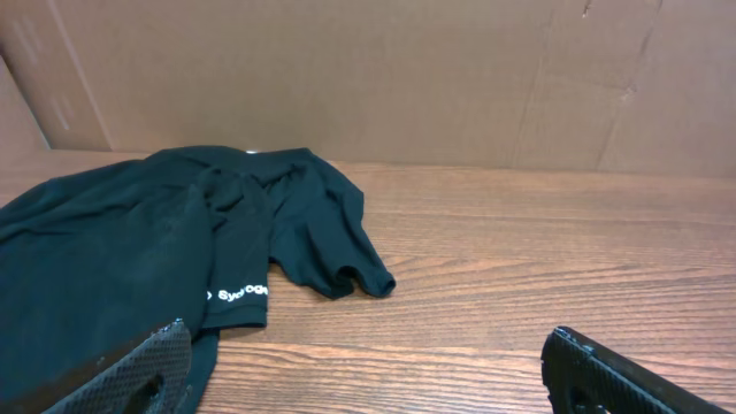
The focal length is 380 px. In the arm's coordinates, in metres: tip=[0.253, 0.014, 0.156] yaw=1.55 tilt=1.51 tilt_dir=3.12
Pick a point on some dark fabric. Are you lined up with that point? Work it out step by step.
Dark fabric: pixel (142, 240)
Spot straight below the gripper: below the picture
Offset right in the picture ≈ -0.226 m
Offset up in the picture ≈ 0.244 m
Picture right, in the arm's axes = (cos(yaw), sin(yaw)) = (cos(1.55), sin(1.55)) = (0.021, 1.000)
Picture up, in the arm's axes = (-sin(yaw), cos(yaw)) = (-1.000, 0.021)
Move = offset right × picture right + offset up × picture up = -0.226 × (0.021, 1.000) + 0.244 × (-1.000, 0.021) = (-0.249, -0.221) m
New position = tip + move = (0.253, 0.014) + (-0.249, -0.221) = (0.004, -0.207) m
Length of the move = √((-0.249)² + (-0.221)²) = 0.333 m
Lined up (within 0.02 m)? 0.333 ≥ 0.02, so no
